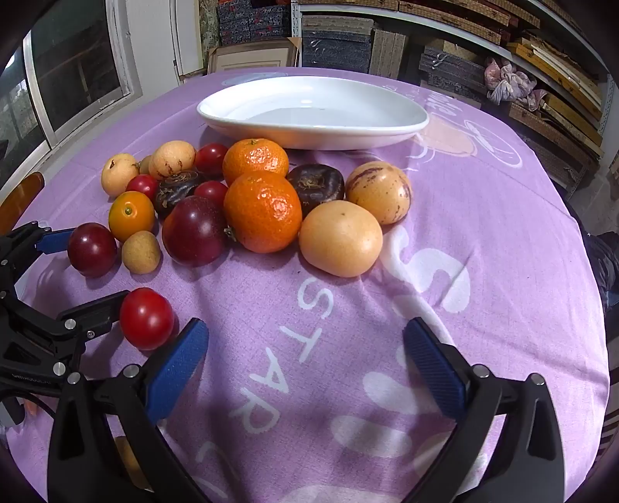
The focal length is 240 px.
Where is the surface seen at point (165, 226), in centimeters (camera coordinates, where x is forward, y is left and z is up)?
(11.6, 7.9, 1.6)

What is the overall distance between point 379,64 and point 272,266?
4.510 feet

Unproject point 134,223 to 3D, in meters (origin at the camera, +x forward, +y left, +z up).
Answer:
(0.128, 0.114, 0.021)

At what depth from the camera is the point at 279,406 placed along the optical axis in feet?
0.301

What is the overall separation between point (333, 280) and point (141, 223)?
0.131 m

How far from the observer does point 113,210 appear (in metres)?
0.122

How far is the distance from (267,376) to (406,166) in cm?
20.8

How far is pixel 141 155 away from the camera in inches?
9.18

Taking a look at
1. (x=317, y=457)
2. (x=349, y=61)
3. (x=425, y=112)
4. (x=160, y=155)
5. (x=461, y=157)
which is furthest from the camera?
(x=349, y=61)

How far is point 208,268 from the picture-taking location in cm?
13.5

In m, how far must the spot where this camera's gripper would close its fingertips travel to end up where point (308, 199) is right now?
0.072

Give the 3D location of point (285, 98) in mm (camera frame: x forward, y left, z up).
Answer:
(293, 29, 229)

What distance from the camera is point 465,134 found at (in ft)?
0.909

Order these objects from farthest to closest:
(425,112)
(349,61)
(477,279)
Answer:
1. (349,61)
2. (425,112)
3. (477,279)

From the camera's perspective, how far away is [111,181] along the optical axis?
160mm

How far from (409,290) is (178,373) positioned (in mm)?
115

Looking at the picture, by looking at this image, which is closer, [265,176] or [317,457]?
[317,457]

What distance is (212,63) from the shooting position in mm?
1100

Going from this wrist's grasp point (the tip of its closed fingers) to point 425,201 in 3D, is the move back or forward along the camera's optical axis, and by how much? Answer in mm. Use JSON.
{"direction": "forward", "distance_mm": 43}

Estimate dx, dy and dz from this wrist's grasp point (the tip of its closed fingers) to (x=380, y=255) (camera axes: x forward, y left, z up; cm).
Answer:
(0.9, -4.4, 3.6)

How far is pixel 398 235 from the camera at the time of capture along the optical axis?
144 mm

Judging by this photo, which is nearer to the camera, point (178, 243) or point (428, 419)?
point (428, 419)

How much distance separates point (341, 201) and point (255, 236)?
4.9cm

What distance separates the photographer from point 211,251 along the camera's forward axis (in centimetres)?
12.2

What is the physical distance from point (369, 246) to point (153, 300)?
113 mm

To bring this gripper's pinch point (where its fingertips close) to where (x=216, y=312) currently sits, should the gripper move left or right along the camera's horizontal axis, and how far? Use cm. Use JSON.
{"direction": "left", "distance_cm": 4.9}

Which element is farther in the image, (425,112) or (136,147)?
(136,147)
